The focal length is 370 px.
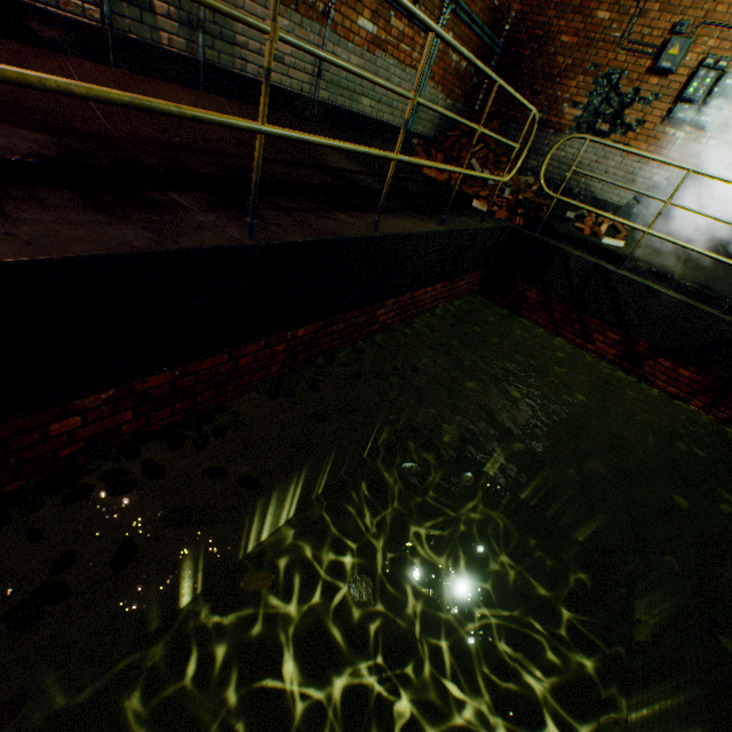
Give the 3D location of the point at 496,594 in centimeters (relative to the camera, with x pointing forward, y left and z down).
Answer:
(612, -219, 382)

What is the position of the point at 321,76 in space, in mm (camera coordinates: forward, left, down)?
(4410, 531, -3494)

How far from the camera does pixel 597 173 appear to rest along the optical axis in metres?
6.61

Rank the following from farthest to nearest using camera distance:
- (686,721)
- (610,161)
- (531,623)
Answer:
(610,161) > (531,623) > (686,721)

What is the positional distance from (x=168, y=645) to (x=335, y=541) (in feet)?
7.99

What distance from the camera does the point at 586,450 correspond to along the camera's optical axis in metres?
6.04

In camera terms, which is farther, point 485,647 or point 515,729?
point 485,647

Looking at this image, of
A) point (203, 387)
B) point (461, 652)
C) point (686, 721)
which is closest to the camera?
point (203, 387)

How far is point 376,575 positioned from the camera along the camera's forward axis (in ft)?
18.9

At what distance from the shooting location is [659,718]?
4.14 metres

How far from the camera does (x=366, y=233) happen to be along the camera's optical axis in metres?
2.89

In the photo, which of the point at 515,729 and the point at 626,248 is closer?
the point at 515,729

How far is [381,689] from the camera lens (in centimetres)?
475

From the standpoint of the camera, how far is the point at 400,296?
4.14 metres

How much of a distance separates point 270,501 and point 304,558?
1.44 m

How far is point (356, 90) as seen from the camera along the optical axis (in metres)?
4.92

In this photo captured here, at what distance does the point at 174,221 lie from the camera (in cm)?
200

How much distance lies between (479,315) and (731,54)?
502cm

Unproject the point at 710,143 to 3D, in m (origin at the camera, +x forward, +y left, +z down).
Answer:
(5.68, -5.36, -3.45)

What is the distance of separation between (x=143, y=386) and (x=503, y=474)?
21.9 feet

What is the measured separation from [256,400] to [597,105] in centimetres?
760

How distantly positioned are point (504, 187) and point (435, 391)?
402 centimetres
